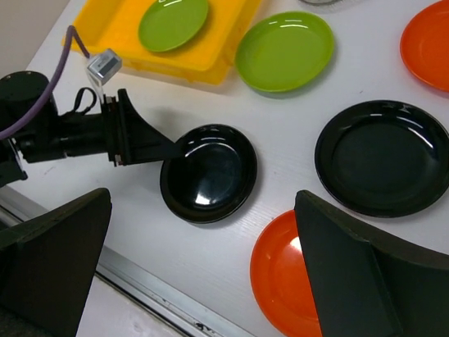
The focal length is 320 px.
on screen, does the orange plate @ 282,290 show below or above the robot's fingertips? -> below
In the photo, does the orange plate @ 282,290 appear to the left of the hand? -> no
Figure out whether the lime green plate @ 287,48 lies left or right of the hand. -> right
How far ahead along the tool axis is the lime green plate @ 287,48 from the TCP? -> 14.6 in
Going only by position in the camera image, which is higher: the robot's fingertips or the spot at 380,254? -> the robot's fingertips
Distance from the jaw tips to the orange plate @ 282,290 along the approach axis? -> 1.6 in
